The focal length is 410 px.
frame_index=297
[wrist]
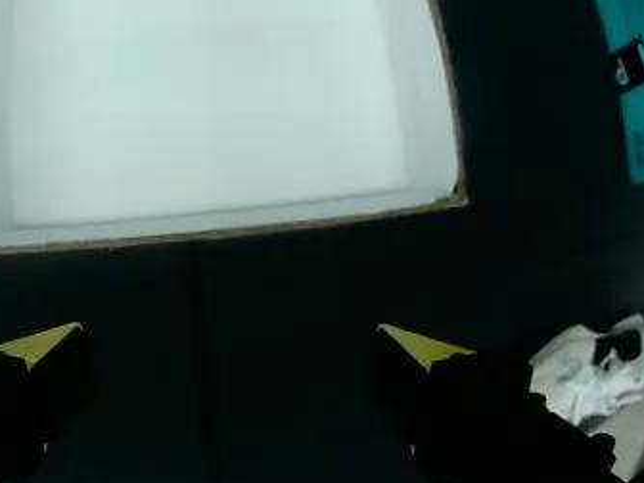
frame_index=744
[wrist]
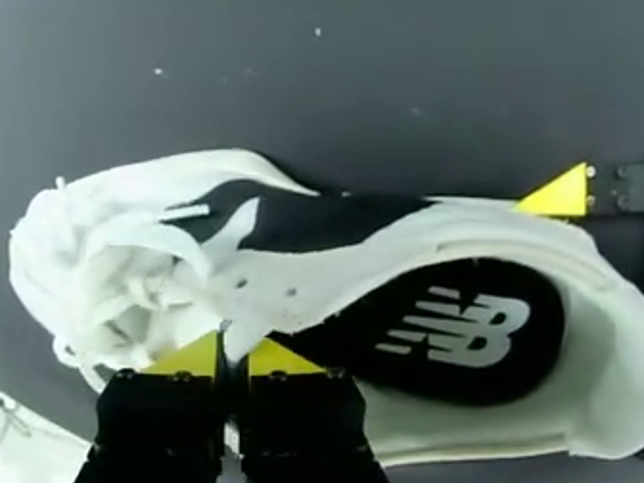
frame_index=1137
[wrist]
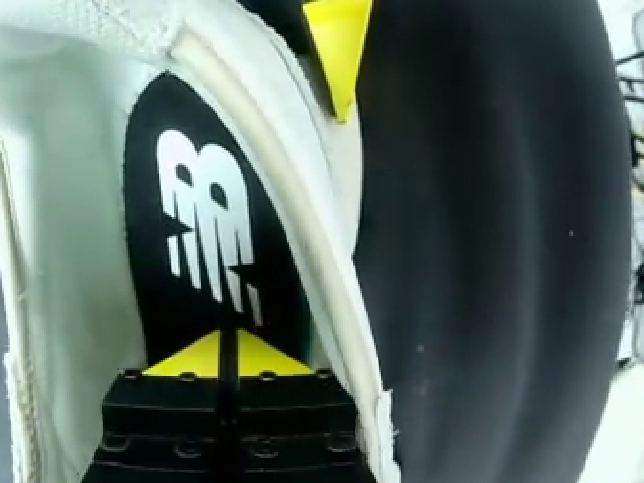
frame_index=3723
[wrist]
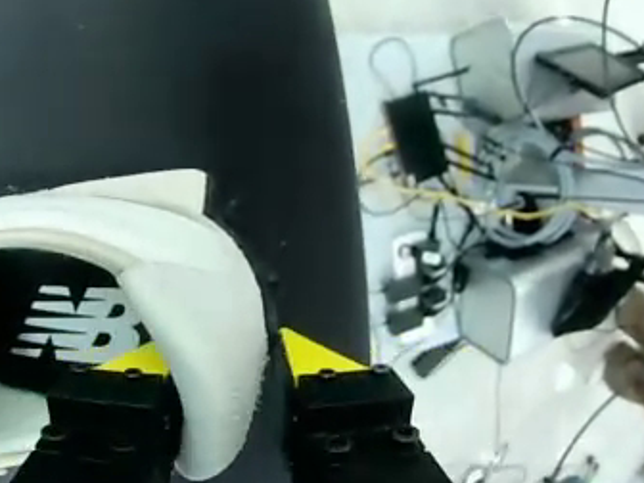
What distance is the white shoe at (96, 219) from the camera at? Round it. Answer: around 0.09 metres
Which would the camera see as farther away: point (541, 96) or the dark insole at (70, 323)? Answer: point (541, 96)
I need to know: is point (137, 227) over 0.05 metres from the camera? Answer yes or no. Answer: yes
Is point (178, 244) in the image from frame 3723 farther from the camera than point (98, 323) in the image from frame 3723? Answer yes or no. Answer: no
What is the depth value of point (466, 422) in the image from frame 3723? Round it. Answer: around 1.32 metres
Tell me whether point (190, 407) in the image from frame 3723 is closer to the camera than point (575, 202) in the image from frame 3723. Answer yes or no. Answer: yes
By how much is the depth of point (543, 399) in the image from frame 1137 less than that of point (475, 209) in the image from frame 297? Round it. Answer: 0.25 metres
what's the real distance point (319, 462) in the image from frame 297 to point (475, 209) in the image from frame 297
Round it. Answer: around 0.31 metres
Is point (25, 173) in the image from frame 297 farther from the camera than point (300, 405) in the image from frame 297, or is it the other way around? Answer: point (300, 405) in the image from frame 297
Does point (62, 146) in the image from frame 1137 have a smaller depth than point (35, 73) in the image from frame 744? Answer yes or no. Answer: yes
